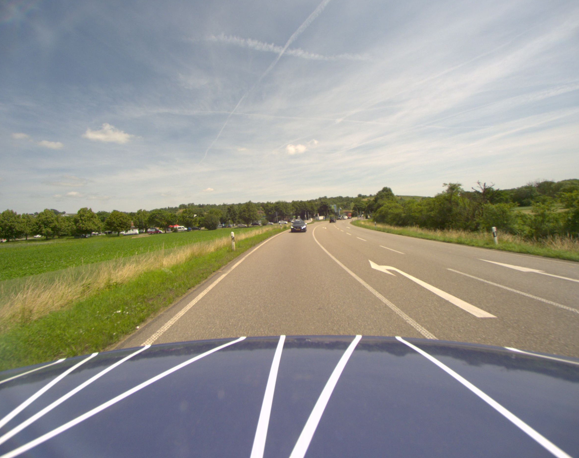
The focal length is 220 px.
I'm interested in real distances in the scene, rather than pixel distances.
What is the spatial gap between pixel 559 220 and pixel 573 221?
81 cm

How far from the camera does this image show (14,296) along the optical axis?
26.1 ft

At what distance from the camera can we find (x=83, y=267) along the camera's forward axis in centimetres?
1500

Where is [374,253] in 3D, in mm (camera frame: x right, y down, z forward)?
(3998, 1142, 10837)

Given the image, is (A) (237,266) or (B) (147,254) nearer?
(A) (237,266)

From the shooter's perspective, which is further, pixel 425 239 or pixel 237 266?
pixel 425 239

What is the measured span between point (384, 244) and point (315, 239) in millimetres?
5503

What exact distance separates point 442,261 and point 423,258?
25.3 inches

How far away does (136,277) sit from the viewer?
6.63 m

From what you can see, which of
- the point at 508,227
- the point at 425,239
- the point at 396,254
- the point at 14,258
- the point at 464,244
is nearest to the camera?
the point at 396,254

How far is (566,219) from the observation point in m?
12.9

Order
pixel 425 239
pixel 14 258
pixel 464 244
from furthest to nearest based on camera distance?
pixel 14 258, pixel 425 239, pixel 464 244

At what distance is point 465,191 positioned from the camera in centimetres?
2832

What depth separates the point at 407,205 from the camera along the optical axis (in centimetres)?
4231

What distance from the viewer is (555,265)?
745cm

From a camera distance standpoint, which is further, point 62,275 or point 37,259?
point 37,259

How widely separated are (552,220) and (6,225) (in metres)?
131

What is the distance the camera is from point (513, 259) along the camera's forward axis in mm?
8542

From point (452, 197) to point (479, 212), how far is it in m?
3.96

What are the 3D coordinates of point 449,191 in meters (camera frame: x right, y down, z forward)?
(18.94, -4.47, 27.12)

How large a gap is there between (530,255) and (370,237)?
10.9m

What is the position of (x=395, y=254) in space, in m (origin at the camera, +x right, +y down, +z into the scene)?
(4.67, 1.13, 10.16)

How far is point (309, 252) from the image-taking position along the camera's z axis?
38.2ft
